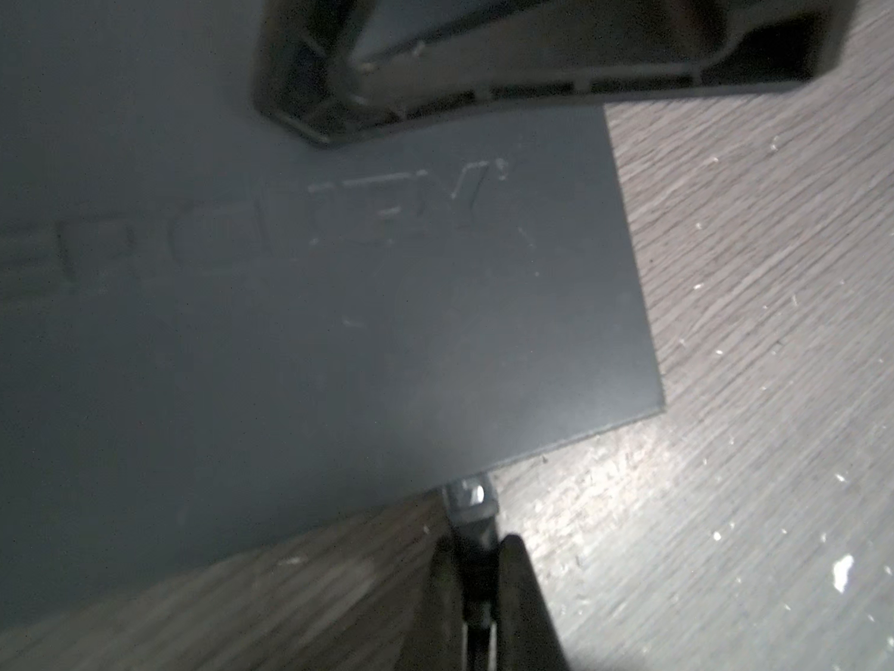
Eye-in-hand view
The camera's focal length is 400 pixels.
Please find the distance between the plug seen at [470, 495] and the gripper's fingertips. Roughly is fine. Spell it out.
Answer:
Two centimetres.
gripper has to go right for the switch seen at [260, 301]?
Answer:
Nope.
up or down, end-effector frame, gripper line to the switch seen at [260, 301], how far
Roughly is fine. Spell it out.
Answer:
Up six centimetres.
